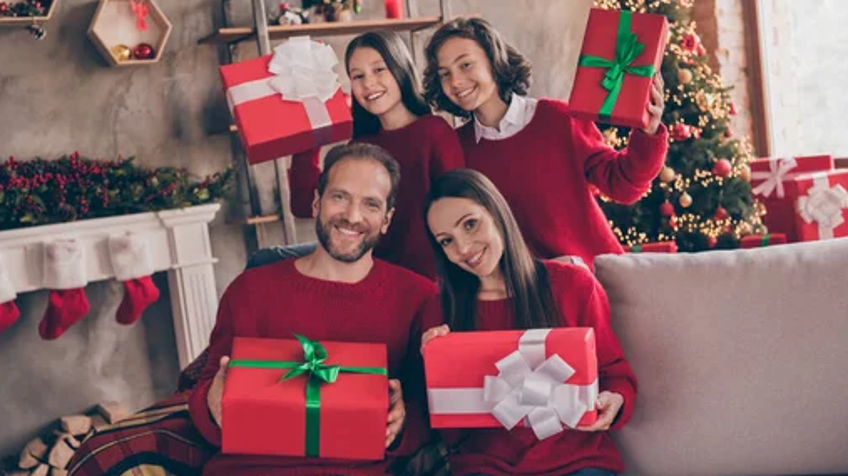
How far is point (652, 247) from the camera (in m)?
4.018
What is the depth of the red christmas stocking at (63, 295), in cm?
371.5
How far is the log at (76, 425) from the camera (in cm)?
392.0
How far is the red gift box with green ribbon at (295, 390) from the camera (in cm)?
200.4
